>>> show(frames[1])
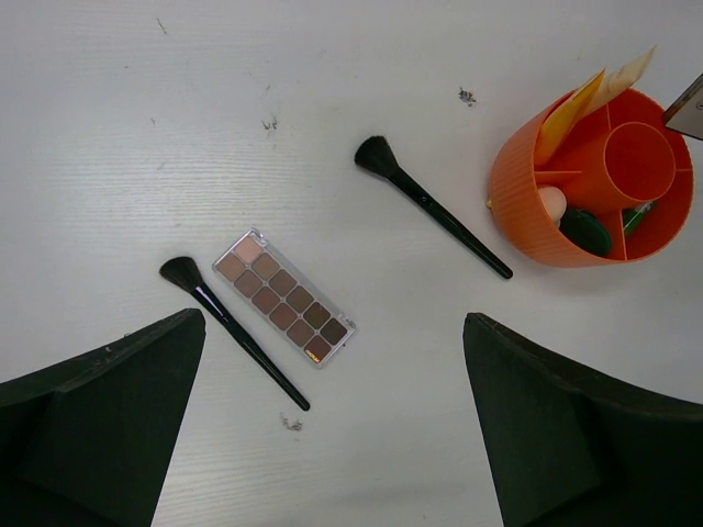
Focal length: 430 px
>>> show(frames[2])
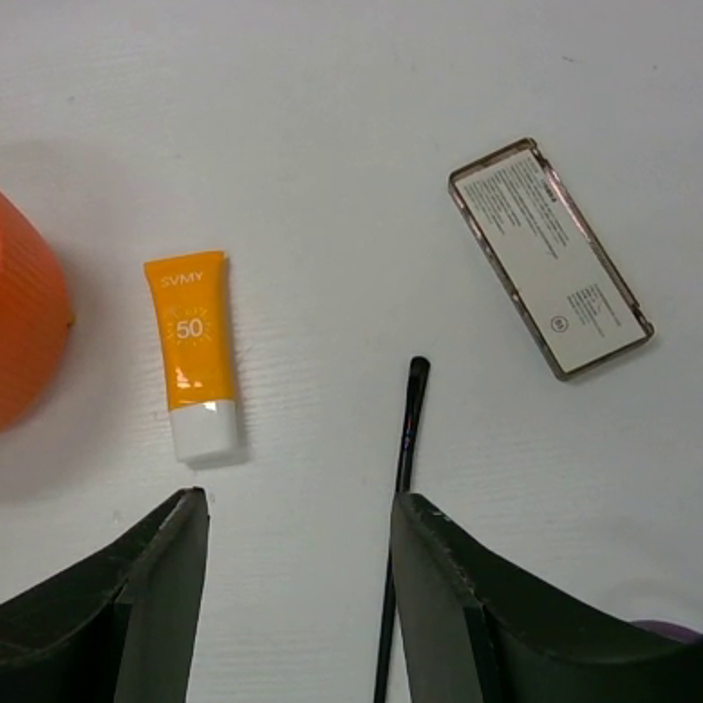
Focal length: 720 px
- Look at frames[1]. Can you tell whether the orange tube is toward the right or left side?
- Right
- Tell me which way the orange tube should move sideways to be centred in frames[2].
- Right
